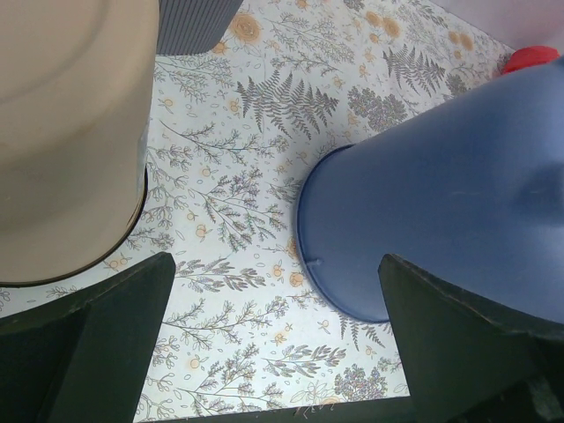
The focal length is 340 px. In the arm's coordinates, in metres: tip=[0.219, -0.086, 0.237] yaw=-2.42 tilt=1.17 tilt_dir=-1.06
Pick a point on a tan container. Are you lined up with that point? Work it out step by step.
Tan container: pixel (77, 62)
Going straight down, the gripper lands at: (180, 283)
Gap right in the image ≈ -0.082 m
Gap up in the image ≈ 0.060 m
Image right, in the arm's axes = (cos(yaw), sin(yaw)) = (cos(-2.42), sin(-2.42)) = (-0.751, -0.661)
Image up, in the arm's axes = (-sin(yaw), cos(yaw)) = (0.661, -0.751)
Move = gap right · image right + gap up · image up = -0.082 · (-0.751, -0.661) + 0.060 · (0.661, -0.751) = (0.101, 0.009) m
New position = tip + move = (0.219, -0.086) + (0.101, 0.009) = (0.320, -0.077) m
Length of the move = √(0.101² + 0.009²) = 0.101 m
Lined up (within 0.02 m)? 0.101 ≥ 0.02, so no
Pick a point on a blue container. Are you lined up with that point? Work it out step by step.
Blue container: pixel (455, 189)
Going straight down, the gripper lands at: (180, 283)
Gap right in the image ≈ 0.145 m
Gap up in the image ≈ 0.057 m
Image right, in the arm's axes = (cos(yaw), sin(yaw)) = (cos(-2.42), sin(-2.42)) = (-0.751, -0.661)
Image up, in the arm's axes = (-sin(yaw), cos(yaw)) = (0.661, -0.751)
Move = gap right · image right + gap up · image up = 0.145 · (-0.751, -0.661) + 0.057 · (0.661, -0.751) = (-0.071, -0.139) m
New position = tip + move = (0.219, -0.086) + (-0.071, -0.139) = (0.148, -0.225) m
Length of the move = √((-0.071)² + (-0.139)²) = 0.156 m
Lined up (within 0.02 m)? 0.156 ≥ 0.02, so no
